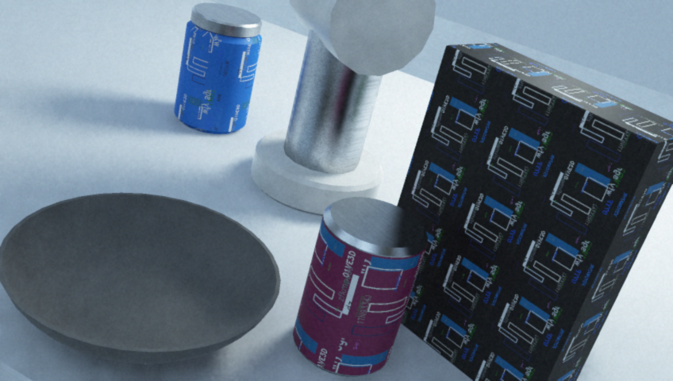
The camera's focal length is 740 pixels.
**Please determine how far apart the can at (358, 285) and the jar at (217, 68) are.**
0.391 metres

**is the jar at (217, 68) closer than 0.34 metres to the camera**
nope

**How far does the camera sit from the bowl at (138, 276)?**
0.568 metres

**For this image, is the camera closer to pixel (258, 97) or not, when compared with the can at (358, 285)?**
nope

